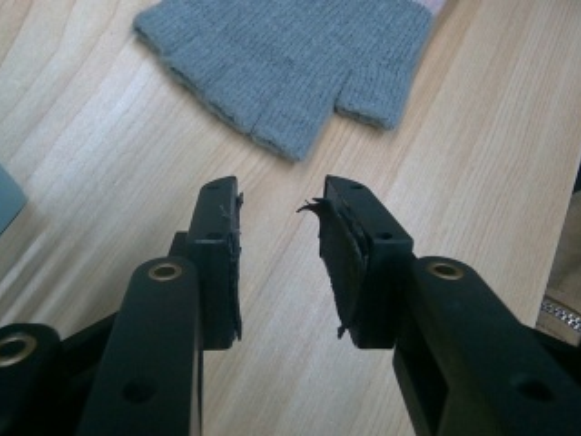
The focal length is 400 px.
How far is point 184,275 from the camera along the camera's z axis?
7.3cm

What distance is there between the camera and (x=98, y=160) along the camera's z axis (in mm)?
146

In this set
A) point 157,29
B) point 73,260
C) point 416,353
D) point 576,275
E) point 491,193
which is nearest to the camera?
point 416,353

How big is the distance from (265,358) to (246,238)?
0.148 feet

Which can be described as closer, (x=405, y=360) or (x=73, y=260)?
(x=405, y=360)

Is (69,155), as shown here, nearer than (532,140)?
Yes

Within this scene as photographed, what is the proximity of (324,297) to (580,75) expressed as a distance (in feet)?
0.646

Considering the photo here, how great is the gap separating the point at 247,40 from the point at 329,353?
5.29 inches

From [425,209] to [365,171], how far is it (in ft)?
0.103

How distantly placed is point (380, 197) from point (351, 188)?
7.3 centimetres

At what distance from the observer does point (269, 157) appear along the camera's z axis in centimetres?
16.6

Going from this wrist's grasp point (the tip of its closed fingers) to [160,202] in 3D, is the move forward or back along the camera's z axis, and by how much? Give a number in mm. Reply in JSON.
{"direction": "forward", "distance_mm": 40}

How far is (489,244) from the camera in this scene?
7.24 inches

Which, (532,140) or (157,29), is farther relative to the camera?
(532,140)

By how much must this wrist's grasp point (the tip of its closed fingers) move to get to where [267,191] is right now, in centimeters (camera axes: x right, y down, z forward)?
(-0.4, -0.6, 5.4)

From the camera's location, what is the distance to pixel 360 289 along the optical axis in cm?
8.4

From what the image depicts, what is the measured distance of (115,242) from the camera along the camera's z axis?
0.140 meters

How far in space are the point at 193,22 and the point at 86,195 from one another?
0.086 m

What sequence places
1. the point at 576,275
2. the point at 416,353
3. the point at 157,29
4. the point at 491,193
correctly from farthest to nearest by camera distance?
the point at 576,275
the point at 491,193
the point at 157,29
the point at 416,353

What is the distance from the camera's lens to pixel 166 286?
0.228 ft

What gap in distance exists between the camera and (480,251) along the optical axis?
0.181 metres

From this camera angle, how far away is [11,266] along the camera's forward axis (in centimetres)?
12.8

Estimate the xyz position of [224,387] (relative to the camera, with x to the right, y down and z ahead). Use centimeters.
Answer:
(-2.3, 6.0, 13.7)

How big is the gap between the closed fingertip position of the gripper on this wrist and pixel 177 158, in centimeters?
6.4

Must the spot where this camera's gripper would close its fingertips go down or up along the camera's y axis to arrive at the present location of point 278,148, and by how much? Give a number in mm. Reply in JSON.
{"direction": "up", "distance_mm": 24}

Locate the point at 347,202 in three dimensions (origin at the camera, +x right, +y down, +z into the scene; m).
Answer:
(0.014, -0.004, 0.097)

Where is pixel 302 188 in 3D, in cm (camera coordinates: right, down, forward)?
(0.5, -1.3, 16.6)
